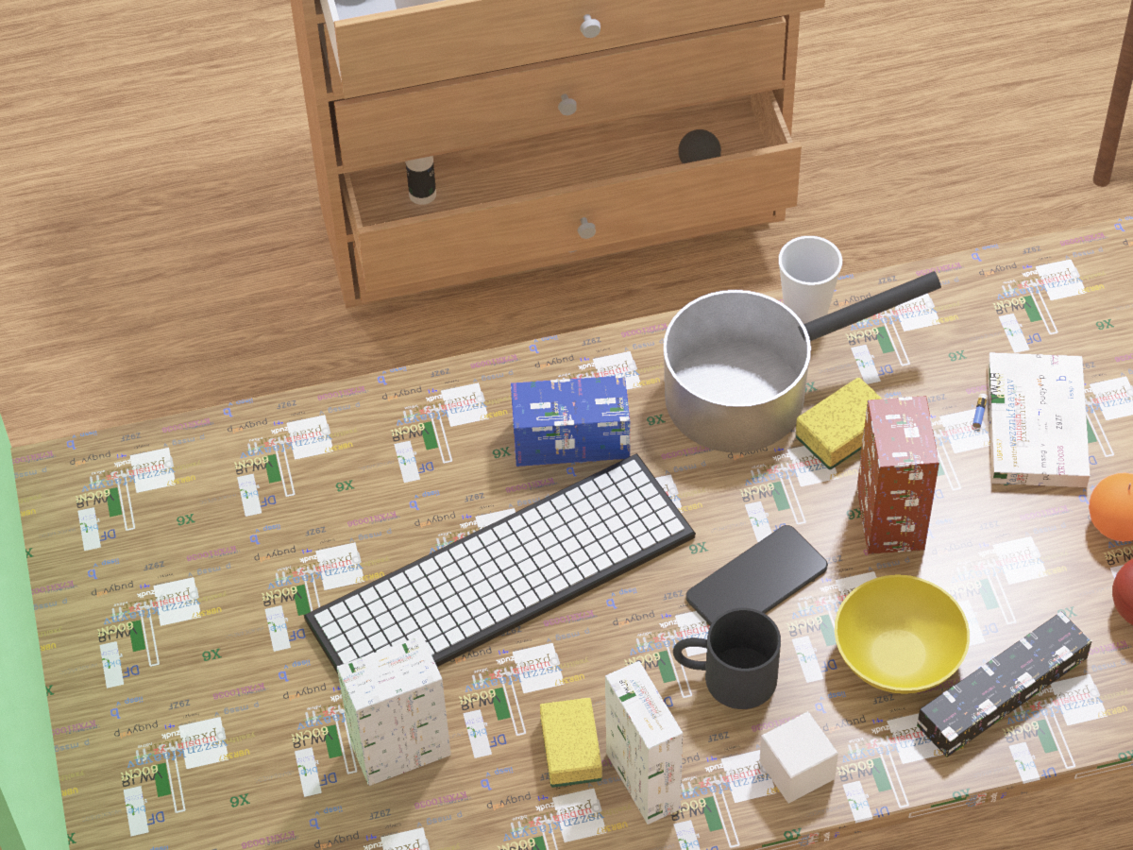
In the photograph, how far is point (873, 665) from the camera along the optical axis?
9.315ft

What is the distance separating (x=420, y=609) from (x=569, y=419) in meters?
0.28

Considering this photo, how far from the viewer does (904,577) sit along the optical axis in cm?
285.4

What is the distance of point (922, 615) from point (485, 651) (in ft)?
1.60

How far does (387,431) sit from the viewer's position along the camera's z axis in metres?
3.05

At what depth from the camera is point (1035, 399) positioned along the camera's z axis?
3.02 metres

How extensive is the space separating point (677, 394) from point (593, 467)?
0.432 ft

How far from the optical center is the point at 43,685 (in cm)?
283.5

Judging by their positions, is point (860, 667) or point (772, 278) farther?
point (772, 278)

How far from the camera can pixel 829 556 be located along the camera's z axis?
292.9cm

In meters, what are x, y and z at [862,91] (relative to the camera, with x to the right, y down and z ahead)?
(0.500, -0.564, 4.361)

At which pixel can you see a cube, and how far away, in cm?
(798,756), 271.3 cm

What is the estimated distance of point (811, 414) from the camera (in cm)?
300.0

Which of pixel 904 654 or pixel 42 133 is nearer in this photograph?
pixel 904 654

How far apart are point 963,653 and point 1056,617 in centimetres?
11.7

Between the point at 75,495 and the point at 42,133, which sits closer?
the point at 75,495

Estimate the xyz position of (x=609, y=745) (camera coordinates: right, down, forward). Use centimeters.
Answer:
(4.6, 34.2, 275.7)

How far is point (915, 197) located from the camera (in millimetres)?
4219
